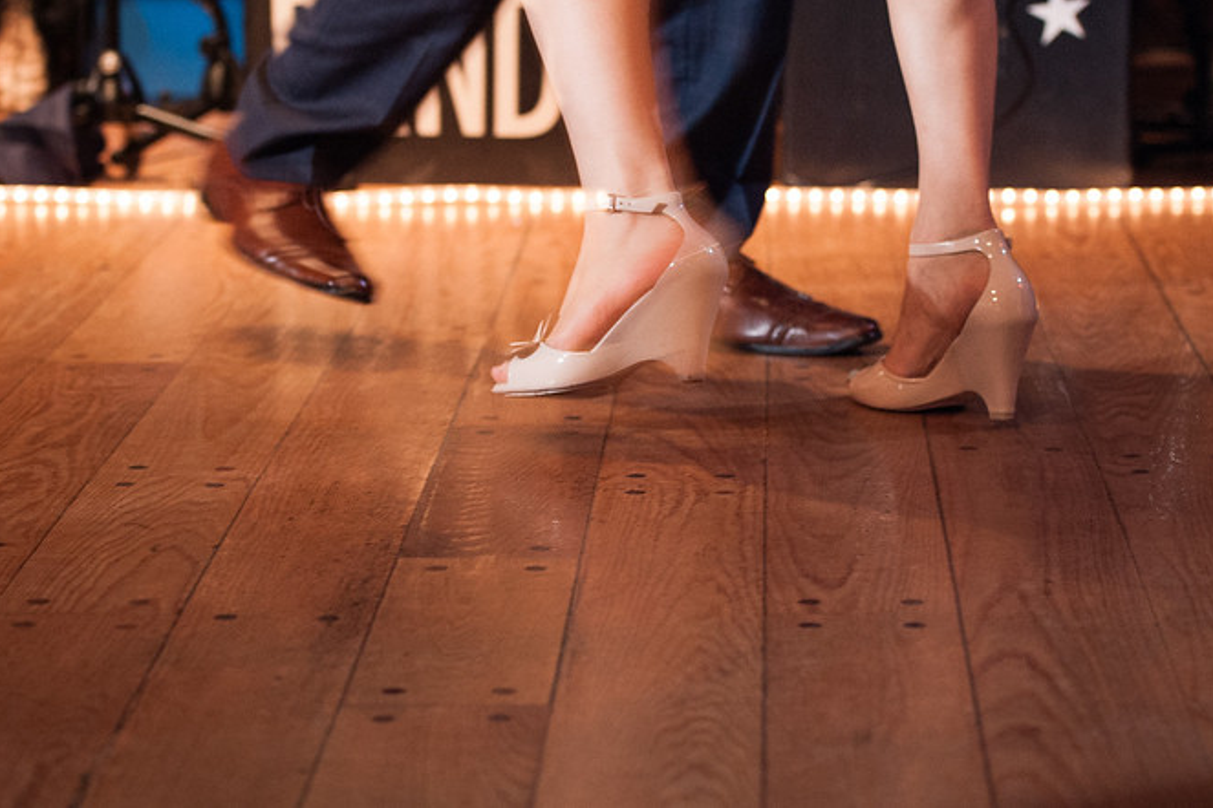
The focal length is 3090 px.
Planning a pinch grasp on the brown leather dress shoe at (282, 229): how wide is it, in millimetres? 96 mm
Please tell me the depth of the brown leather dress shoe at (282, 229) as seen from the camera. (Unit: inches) 121.1 in
